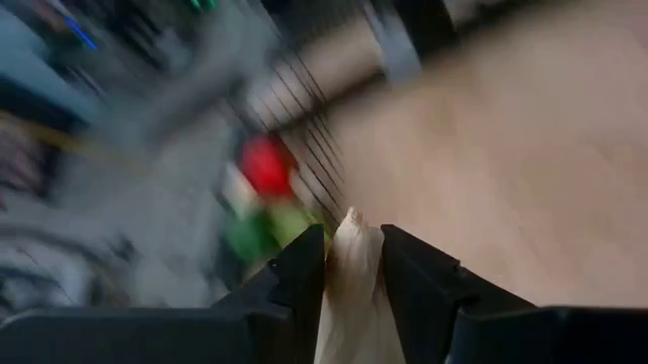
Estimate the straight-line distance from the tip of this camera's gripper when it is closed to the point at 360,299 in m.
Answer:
0.018

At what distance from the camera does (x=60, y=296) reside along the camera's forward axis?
2.518 metres

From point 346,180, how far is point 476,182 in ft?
0.560

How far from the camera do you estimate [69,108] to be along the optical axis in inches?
144.73

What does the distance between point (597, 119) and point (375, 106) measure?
0.870ft

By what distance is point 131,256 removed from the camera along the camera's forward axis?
233.2cm

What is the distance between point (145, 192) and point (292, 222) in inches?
102.77

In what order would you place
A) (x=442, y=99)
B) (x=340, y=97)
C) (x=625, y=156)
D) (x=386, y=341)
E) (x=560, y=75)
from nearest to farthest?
(x=386, y=341)
(x=625, y=156)
(x=560, y=75)
(x=442, y=99)
(x=340, y=97)

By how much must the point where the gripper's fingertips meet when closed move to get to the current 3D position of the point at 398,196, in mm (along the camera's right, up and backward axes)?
(78, 6, -292)

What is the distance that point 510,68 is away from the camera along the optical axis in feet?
1.274

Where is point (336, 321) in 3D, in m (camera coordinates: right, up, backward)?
(0.003, -0.043, -0.105)

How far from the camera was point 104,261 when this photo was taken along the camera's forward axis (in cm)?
248.7

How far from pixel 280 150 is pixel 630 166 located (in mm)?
389

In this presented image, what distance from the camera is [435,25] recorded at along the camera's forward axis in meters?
0.438

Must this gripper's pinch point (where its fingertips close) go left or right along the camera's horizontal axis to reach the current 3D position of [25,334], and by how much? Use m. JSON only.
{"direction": "left", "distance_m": 0.044}

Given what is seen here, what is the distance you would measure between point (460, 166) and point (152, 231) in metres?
2.412

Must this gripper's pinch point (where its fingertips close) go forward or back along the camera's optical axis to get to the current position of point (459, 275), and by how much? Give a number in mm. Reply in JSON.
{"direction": "back", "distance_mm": 40}

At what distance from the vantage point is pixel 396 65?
0.492 metres

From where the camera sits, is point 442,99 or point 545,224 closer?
point 545,224

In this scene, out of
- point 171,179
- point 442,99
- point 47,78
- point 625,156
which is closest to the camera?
point 625,156

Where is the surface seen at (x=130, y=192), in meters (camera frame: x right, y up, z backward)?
(-1.666, -0.060, -2.764)

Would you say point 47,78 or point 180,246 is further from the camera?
point 47,78

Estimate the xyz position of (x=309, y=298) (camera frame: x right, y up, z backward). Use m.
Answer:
(-0.004, -0.025, -0.074)

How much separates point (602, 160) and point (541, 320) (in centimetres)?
34.3

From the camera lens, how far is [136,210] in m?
2.573

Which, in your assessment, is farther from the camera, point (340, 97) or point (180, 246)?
point (180, 246)

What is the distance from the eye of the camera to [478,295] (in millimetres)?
61
